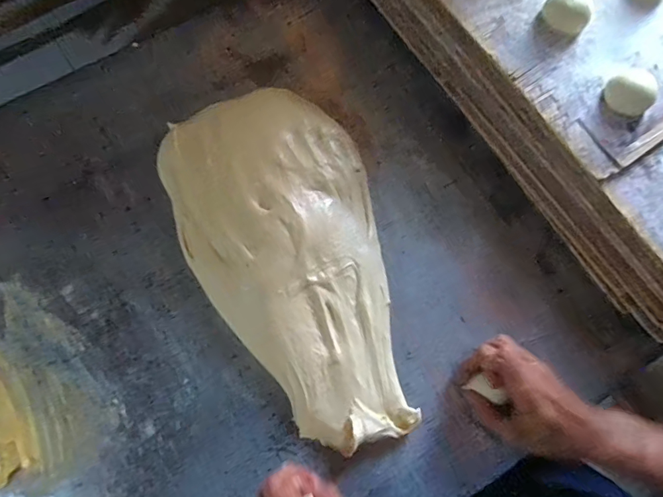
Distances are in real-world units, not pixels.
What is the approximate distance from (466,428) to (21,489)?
42.8 cm

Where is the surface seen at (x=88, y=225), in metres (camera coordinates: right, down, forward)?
(-0.266, -0.025, 0.487)

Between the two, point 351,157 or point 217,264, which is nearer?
point 217,264

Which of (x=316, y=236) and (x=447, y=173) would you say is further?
(x=447, y=173)

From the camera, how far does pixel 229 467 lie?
1.398 ft

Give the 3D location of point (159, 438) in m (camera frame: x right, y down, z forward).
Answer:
(-0.167, 0.185, 0.431)

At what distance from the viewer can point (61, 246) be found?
47.8 centimetres

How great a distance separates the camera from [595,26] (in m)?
0.450

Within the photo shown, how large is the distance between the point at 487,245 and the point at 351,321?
176mm

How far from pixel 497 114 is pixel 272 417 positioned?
398mm

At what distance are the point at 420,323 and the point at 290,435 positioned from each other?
0.572ft

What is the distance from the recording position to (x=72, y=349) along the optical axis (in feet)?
1.461

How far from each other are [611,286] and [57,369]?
577 mm

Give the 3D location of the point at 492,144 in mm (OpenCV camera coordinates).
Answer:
(185, -120, 511)

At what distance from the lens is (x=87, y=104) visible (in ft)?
1.763

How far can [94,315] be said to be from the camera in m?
0.457

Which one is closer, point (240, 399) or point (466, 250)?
point (240, 399)

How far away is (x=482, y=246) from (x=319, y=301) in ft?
0.631

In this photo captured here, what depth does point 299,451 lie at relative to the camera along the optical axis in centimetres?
43.6

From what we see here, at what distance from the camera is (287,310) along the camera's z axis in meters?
0.437

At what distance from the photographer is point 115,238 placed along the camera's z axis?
0.483 metres
